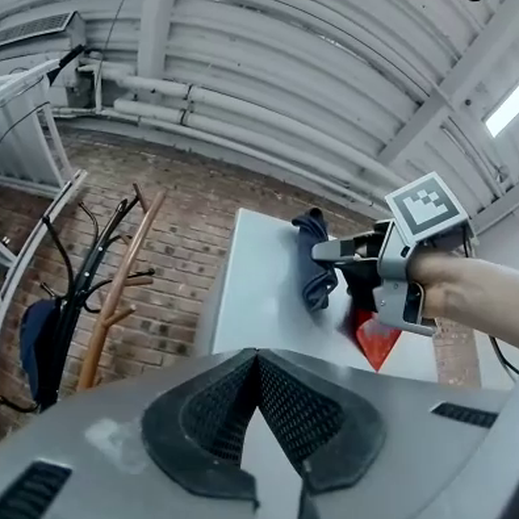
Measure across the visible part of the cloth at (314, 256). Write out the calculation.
True size ≈ 13.9 cm
Endpoints: (307, 213), (323, 307)
Size in the image = √((323 − 307)² + (307 − 213)²) = 95 px
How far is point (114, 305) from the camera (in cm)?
39.0
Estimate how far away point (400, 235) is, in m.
0.172
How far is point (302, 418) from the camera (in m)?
0.063
